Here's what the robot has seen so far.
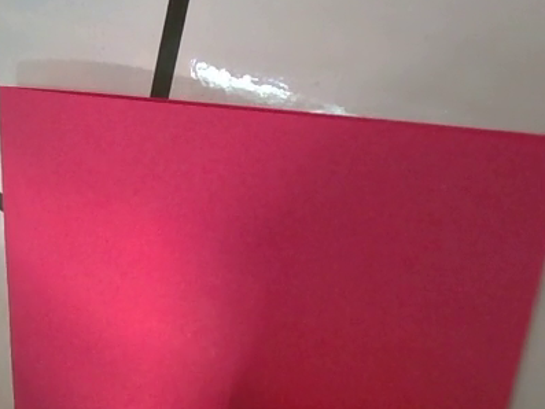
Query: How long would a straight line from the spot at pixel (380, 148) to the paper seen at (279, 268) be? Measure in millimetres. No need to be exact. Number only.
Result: 23
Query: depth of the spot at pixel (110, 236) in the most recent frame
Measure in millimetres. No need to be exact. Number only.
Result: 97
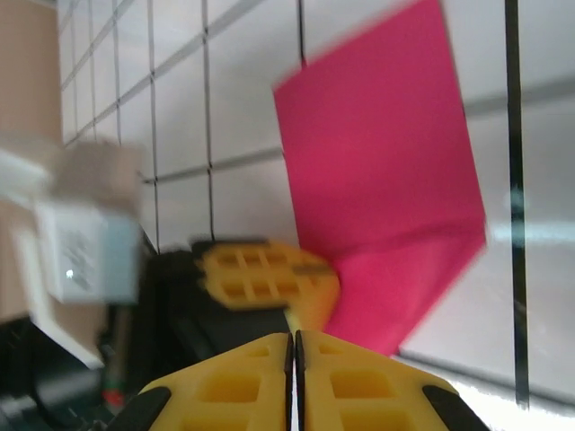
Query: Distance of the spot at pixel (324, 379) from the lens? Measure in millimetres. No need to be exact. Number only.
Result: 65
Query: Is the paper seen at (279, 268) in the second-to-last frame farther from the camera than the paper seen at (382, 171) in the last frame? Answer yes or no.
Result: no
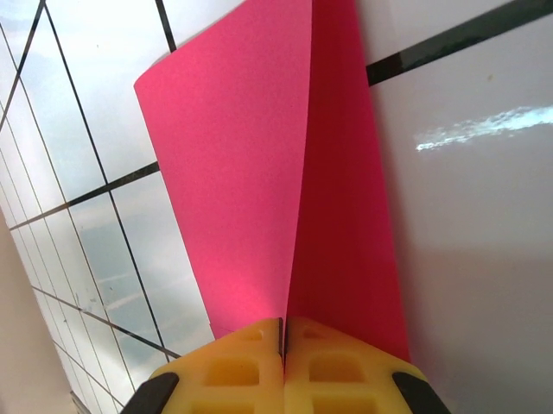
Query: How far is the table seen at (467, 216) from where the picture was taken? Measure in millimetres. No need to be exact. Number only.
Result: 63
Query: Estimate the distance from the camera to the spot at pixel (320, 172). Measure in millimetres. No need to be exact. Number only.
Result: 80
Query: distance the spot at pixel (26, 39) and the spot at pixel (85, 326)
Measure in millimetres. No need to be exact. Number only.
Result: 267
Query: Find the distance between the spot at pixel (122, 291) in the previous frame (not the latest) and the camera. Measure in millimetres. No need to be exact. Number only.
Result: 122
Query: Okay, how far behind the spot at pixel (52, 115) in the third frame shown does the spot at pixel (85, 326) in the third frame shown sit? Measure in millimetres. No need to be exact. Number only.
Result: 128
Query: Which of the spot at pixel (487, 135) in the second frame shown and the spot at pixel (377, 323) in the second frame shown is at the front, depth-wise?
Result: spot at pixel (487, 135) in the second frame shown
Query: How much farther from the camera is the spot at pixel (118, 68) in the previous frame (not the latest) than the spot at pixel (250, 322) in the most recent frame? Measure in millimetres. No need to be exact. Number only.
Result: 289
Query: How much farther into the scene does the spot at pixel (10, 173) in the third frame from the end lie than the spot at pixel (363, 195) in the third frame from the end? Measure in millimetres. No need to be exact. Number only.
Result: 33
